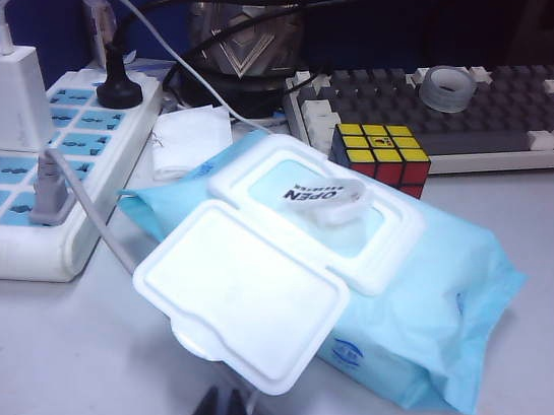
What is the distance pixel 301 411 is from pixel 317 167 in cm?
13.8

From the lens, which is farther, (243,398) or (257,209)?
(257,209)

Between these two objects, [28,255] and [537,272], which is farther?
[537,272]

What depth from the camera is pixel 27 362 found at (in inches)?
9.33

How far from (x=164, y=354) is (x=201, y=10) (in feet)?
1.143

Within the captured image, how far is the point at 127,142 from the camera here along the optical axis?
36.7cm

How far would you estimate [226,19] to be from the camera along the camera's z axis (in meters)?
0.451

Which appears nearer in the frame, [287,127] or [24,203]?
[24,203]

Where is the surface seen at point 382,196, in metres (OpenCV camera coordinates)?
(0.062, -0.007, 0.270)

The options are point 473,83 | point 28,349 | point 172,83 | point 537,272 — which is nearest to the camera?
point 28,349

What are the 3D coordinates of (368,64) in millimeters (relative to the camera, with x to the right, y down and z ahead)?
(116, -182, 591)

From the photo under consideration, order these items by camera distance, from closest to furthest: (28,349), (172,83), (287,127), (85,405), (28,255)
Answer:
(85,405) → (28,349) → (28,255) → (287,127) → (172,83)

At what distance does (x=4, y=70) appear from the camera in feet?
1.013

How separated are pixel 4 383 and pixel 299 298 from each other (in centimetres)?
15.3

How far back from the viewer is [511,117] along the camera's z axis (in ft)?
1.386

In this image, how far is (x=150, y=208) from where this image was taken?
27.5cm

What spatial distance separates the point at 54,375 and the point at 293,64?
0.379 m

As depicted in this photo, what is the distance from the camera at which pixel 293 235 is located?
24.6cm

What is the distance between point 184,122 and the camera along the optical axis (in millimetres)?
450

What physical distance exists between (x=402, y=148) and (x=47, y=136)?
0.265 metres

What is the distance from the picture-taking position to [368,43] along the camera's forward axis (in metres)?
0.575

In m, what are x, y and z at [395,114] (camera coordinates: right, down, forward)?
(0.107, -0.084, 0.417)

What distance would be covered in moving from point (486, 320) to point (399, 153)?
0.126m
